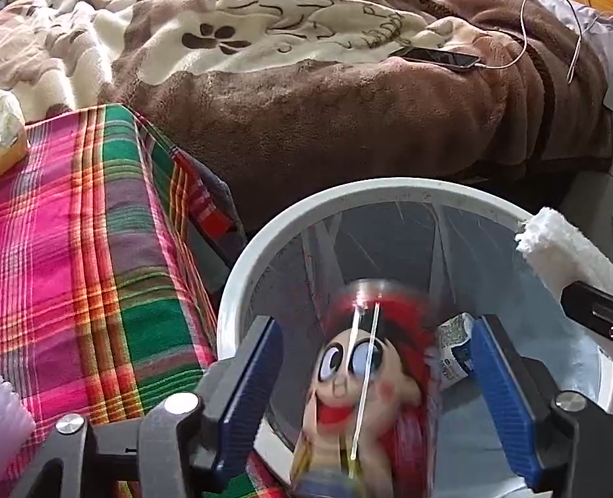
The range from the camera to point column 86, row 37 is 0.623 m.
The segment joining the blurred cartoon can @ column 368, row 395 and the crumpled wrapper @ column 454, row 349 has a length of 0.196 m.
Out of the white bin @ column 253, row 276 and the crumpled wrapper @ column 454, row 349, closest to the camera is the white bin.
Of point column 425, row 241 and point column 496, row 358, the more remote from the camera is point column 425, row 241.
The real-world distance between the white bin @ column 253, row 276 and point column 80, row 241 is approximately 0.130 m.
